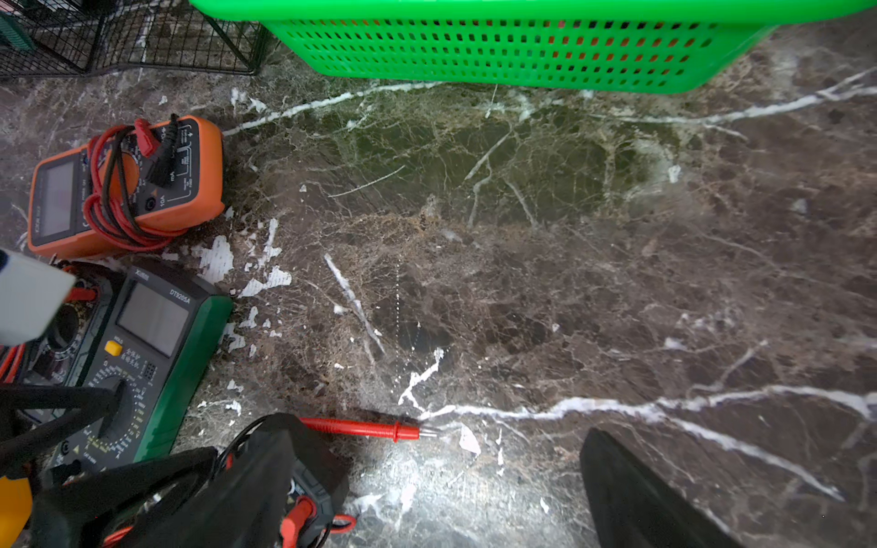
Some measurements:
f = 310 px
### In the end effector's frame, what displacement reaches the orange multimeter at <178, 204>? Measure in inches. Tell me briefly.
You'd move 7.5 inches left, 1.2 inches up and 6.3 inches forward.

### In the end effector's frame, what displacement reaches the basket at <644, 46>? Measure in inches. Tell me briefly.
You'd move 4.3 inches right, 4.6 inches up and 5.2 inches forward.

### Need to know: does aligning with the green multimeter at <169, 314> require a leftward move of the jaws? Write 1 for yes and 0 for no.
1

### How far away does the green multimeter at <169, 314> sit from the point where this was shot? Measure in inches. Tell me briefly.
The depth is 9.2 inches.

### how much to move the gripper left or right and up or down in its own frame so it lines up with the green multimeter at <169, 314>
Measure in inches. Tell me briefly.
Move the gripper 8.0 inches left and 1.6 inches down.

